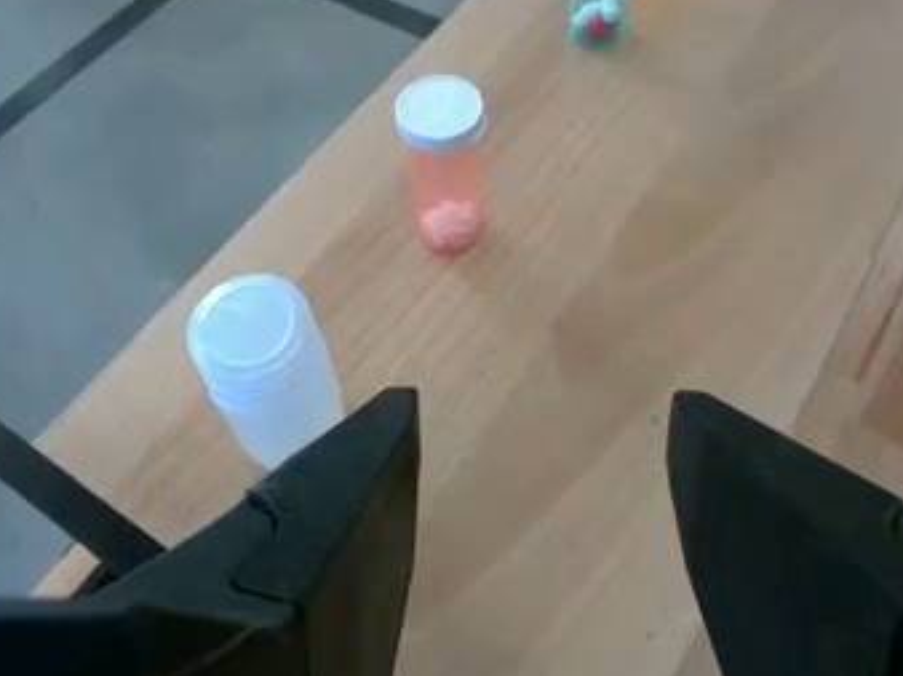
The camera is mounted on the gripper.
Fingers open to 1.9 in. Is the pink-red medicine bottle at pixel x=436, y=110 too wide for them? True or false?
False.
From the viewpoint of the camera, is the pink-red medicine bottle at pixel x=436, y=110 to the right or left of the white bottle at pixel x=252, y=332?
Right.
Which way does the white bottle at pixel x=252, y=332 have to go in the picture to reach the pink-red medicine bottle at pixel x=436, y=110? Up or down?
Up.
